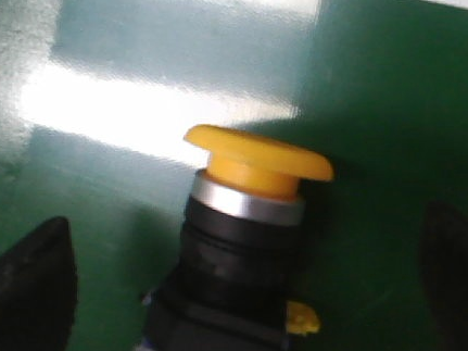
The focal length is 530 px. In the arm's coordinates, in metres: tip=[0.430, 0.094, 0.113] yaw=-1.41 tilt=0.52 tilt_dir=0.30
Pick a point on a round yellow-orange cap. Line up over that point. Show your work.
Round yellow-orange cap: at (258, 165)
Going straight down, the gripper lands at: (252, 250)
Error right in the image ≈ 0.002 m
Error up in the image ≈ 0.018 m
Image right, in the arm's axes = (cos(yaw), sin(yaw)) = (cos(-1.41), sin(-1.41)) = (0.160, -0.987)
Image up, in the arm's axes = (-sin(yaw), cos(yaw)) = (0.987, 0.160)
Move = error right × image right + error up × image up = 0.002 × (0.160, -0.987) + 0.018 × (0.987, 0.160) = (0.018, 0.001) m
Goal = tip + move = (0.430, 0.094) + (0.018, 0.001) = (0.448, 0.095) m
Distance to move = √(0.018² + 0.001²) = 0.018 m
Lined up already (within 0.02 m)? 0.018 < 0.02, so yes
